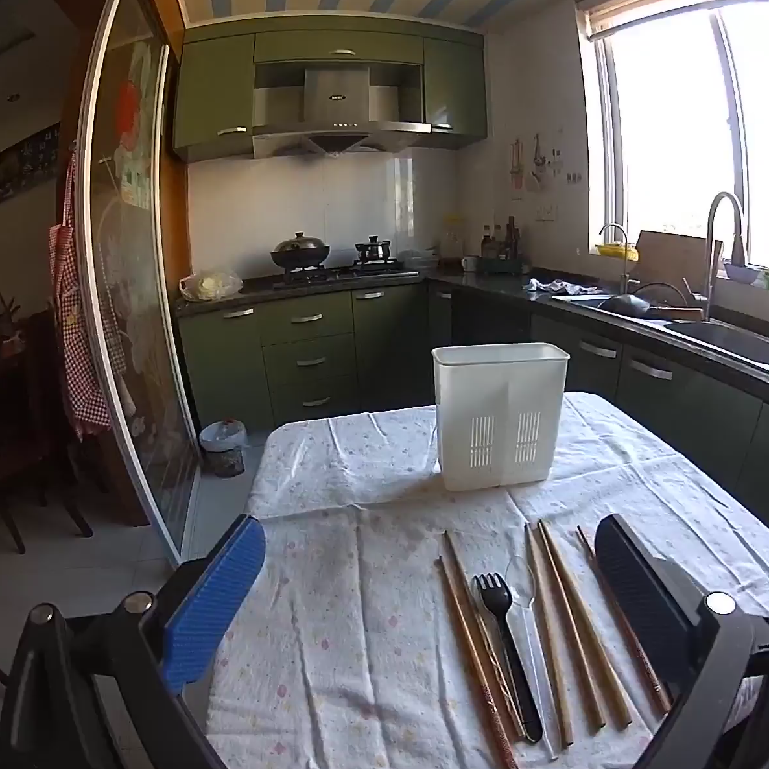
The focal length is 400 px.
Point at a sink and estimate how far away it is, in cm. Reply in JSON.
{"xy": [738, 341], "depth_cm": 92.0}
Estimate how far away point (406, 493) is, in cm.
46.0
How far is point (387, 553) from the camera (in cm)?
37.0
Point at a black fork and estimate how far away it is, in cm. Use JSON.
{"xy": [508, 639], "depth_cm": 27.1}
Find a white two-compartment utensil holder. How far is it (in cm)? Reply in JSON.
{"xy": [500, 416], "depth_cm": 42.5}
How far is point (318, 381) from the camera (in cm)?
200.4
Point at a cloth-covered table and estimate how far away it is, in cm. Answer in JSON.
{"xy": [336, 632], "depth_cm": 28.2}
